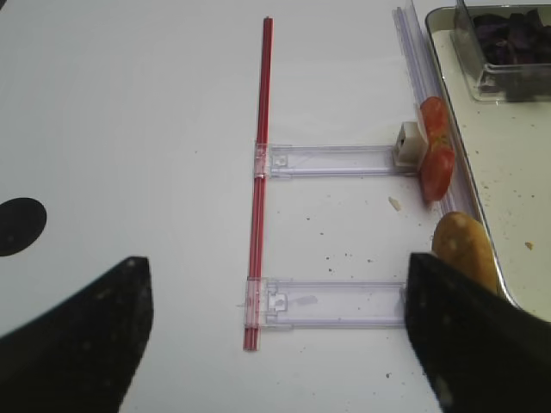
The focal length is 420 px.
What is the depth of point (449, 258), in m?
0.29
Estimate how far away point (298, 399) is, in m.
0.29
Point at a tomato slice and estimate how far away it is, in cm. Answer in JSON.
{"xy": [436, 168], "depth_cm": 34.4}
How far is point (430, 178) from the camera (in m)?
0.35
